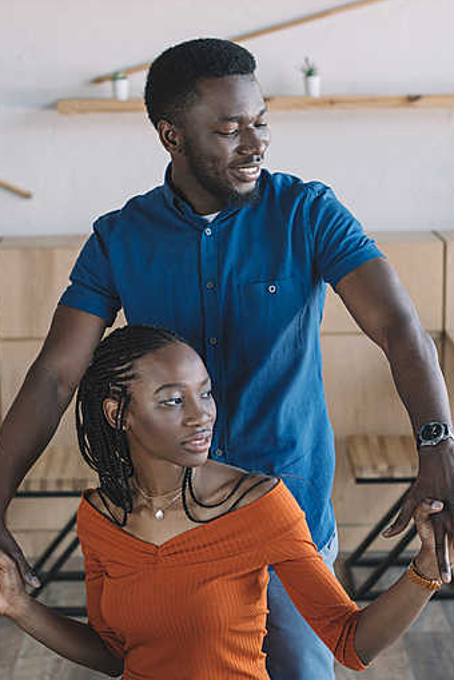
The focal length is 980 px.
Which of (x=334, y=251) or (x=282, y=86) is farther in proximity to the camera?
(x=282, y=86)

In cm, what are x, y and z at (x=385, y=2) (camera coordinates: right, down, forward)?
(57, -121, 354)

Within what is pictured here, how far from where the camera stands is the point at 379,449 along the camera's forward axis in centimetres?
338

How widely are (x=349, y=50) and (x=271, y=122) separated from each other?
1.24 feet

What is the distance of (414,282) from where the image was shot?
11.4ft

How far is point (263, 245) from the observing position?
1799 mm

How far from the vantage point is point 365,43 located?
3.57 m

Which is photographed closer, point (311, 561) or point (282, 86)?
point (311, 561)

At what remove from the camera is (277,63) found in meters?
3.57

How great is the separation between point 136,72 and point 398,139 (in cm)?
99

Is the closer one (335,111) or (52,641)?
(52,641)

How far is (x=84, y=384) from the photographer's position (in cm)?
159

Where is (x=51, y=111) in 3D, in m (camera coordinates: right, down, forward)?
(-0.65, -0.84, 3.62)

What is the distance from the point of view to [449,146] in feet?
12.0

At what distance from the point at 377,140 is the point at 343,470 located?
123cm

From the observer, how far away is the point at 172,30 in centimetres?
356

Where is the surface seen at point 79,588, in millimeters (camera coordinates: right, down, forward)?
(-519, 874, 3451)

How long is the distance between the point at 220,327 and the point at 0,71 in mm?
2189

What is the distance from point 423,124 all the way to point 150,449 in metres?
2.49

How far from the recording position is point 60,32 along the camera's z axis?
356cm

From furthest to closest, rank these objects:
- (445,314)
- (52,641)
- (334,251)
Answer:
(445,314), (334,251), (52,641)

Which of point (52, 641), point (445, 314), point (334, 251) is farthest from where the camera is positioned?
point (445, 314)

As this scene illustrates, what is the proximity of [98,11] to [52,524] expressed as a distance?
189cm
